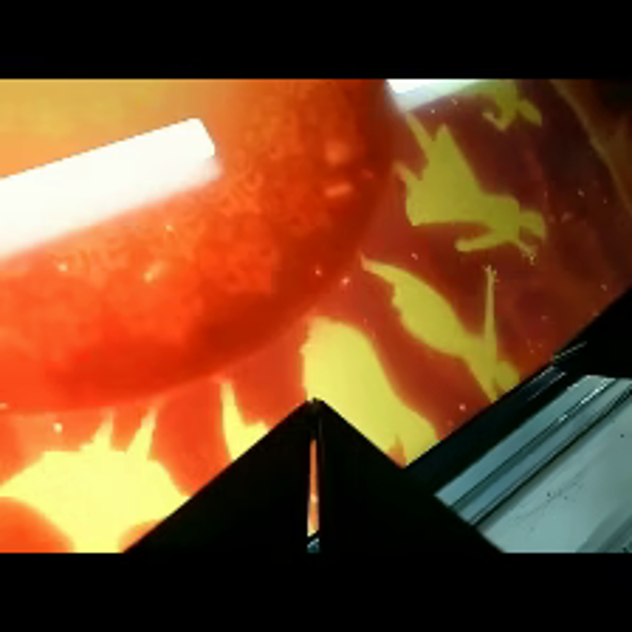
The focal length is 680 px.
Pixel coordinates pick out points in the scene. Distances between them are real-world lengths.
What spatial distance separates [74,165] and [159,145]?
0.202 feet

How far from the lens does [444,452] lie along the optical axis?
1.791 feet

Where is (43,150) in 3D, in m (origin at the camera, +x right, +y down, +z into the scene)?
(-0.165, -0.116, 0.445)

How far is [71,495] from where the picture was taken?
40.5 cm

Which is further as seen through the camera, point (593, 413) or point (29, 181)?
point (593, 413)

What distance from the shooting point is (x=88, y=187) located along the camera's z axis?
17.80 inches

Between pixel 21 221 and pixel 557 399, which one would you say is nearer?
pixel 21 221

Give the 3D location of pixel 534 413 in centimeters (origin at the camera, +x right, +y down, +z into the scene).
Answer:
(20.9, 7.6, 59.2)

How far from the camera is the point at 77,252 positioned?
43.9 cm

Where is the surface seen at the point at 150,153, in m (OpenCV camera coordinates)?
(-0.101, -0.121, 0.475)

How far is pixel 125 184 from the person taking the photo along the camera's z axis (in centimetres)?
46.2

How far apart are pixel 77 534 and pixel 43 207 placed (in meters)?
0.206

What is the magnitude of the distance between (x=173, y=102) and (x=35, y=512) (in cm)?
29.4

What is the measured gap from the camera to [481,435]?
1.853 feet

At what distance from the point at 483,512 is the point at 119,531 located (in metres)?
0.294

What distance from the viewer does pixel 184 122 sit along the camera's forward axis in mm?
491

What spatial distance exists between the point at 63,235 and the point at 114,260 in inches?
1.39

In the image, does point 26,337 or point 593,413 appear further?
point 593,413

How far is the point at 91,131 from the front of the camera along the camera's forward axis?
1.515ft

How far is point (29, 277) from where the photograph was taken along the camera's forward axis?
0.424 meters

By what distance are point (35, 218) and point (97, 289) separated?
2.34 inches
